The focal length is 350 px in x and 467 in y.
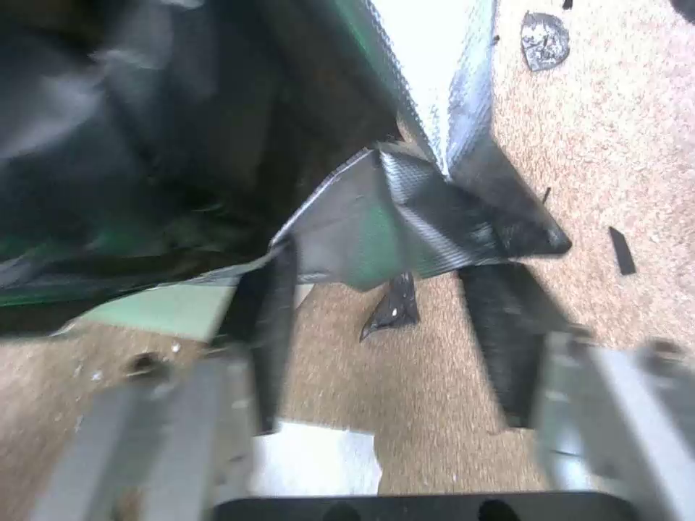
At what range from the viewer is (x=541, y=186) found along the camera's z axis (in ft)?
1.100

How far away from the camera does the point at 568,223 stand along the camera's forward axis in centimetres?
32.6

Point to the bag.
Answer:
(405,224)

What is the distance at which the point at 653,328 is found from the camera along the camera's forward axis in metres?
0.301
